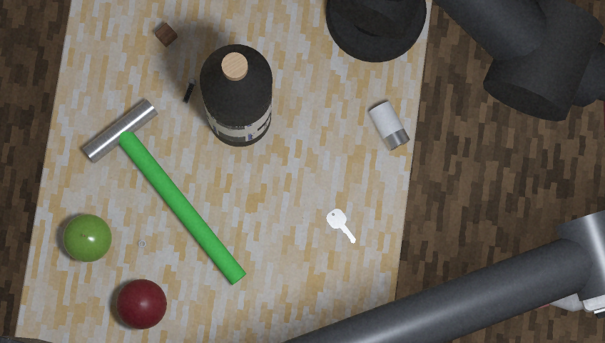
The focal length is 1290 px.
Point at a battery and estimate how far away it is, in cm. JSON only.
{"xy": [389, 126], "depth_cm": 175.3}
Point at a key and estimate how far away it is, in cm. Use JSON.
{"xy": [339, 222], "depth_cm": 176.2}
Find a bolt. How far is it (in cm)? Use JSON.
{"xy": [190, 89], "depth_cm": 177.6}
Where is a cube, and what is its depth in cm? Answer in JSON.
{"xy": [165, 35], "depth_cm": 177.3}
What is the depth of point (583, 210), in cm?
269.8
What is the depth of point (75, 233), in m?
1.69
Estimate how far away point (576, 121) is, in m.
2.73
